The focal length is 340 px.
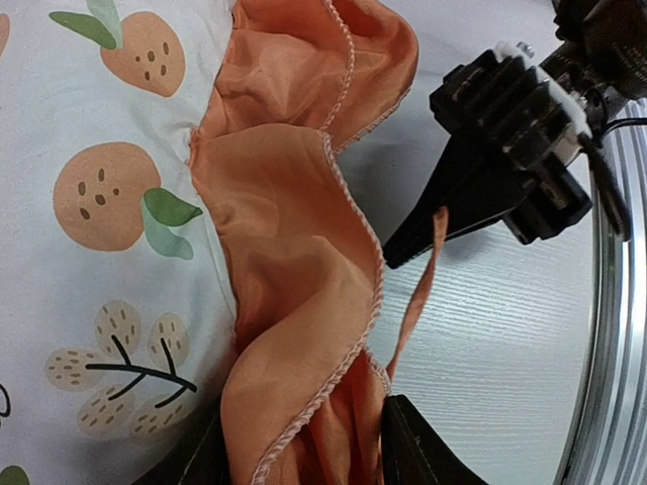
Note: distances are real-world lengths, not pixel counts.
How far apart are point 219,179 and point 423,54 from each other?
25.4 cm

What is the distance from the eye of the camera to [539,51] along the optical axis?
0.938ft

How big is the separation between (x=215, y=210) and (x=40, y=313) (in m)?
0.068

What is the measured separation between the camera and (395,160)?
252 millimetres

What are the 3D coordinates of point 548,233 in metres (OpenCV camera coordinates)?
(0.130, -0.001, 0.161)

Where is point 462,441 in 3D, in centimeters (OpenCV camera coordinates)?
(10.7, 14.7, 20.3)

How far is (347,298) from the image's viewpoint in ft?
0.304

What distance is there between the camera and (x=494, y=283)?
9.03 inches

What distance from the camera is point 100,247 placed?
79mm

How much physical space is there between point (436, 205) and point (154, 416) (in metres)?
0.150

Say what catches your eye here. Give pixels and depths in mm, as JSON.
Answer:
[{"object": "orange ruffle", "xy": [293, 252], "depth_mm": 106}]

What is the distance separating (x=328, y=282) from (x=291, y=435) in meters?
0.043

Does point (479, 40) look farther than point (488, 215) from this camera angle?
Yes

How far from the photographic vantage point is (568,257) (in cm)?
23.3

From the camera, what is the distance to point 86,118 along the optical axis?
8.1cm

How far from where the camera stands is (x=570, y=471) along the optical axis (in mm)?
187

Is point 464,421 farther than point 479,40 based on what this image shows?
No

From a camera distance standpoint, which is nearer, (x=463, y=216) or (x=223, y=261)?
(x=223, y=261)
